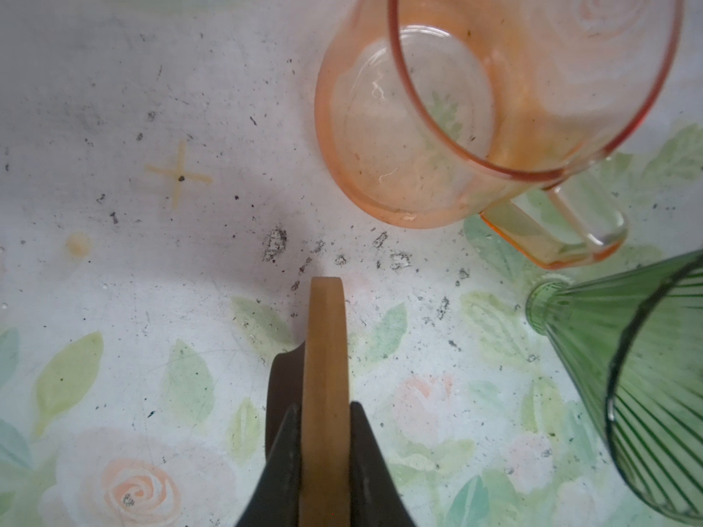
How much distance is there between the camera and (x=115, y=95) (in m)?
0.14

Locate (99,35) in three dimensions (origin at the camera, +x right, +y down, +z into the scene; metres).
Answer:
(-0.123, -0.104, 0.130)

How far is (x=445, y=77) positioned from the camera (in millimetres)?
157

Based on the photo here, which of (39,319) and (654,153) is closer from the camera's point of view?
(39,319)

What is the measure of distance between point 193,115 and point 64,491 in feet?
0.70

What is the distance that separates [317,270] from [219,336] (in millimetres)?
65

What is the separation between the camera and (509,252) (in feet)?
0.58

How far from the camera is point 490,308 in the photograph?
0.595 ft

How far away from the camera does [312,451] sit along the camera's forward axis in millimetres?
72

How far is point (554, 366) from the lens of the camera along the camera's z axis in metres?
0.19

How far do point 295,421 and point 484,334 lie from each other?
13.7 centimetres

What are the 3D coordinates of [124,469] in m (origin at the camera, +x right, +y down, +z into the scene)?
(-0.132, 0.112, 0.164)

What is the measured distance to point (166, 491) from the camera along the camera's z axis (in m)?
0.17

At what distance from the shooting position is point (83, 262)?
0.14 meters

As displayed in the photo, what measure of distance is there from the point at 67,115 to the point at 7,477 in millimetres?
192

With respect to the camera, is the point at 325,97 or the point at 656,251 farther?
the point at 656,251

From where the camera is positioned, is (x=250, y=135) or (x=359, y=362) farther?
(x=359, y=362)

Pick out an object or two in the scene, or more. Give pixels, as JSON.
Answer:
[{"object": "ring", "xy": [325, 329]}]
